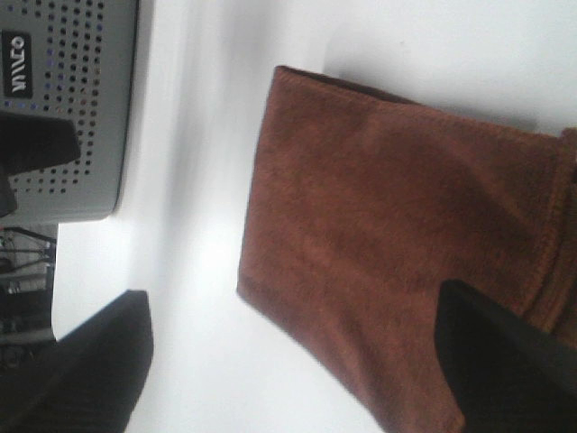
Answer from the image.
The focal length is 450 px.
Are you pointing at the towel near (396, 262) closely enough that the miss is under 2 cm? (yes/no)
no
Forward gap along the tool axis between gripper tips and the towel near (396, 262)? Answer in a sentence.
Measured along the approach axis, the fingertips are short of the towel near (396, 262) by 0.041 m.
